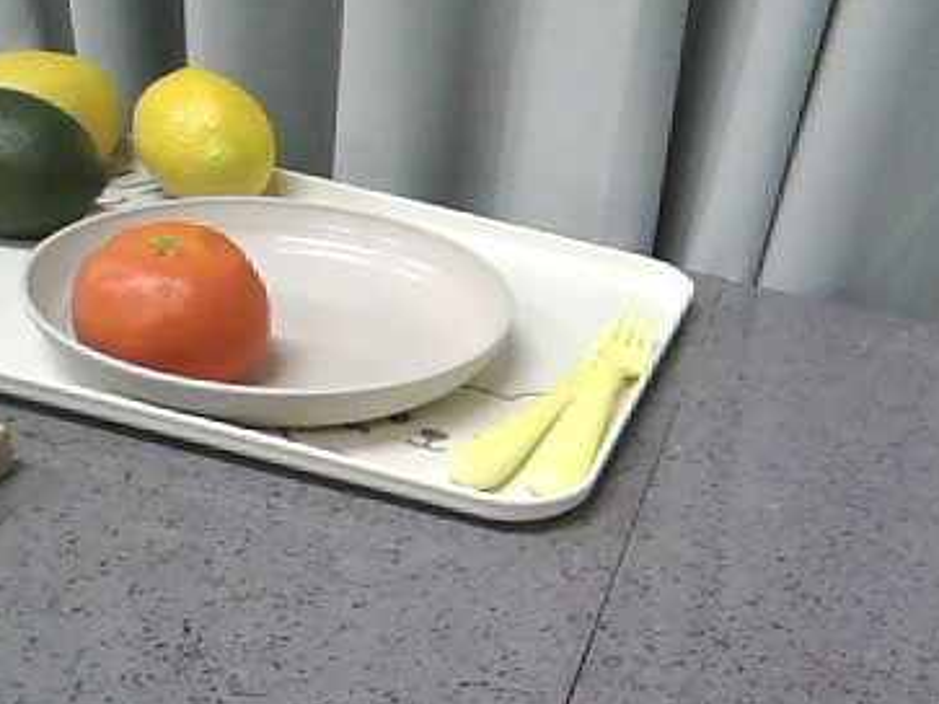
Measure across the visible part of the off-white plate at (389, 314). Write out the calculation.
Actual span ≈ 19.4 cm
Edge pixels: (29, 311), (513, 311)
Apparent span = 513 − 29 = 484 px
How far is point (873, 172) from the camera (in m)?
0.673
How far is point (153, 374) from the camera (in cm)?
46.4
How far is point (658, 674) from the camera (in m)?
0.406
